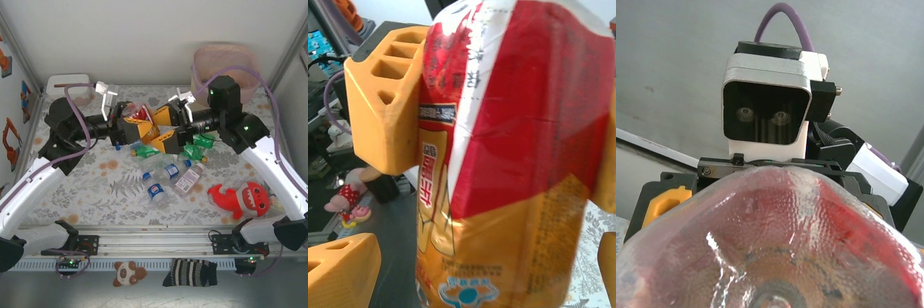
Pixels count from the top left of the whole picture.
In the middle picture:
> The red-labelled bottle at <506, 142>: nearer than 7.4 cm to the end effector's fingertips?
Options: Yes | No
Yes
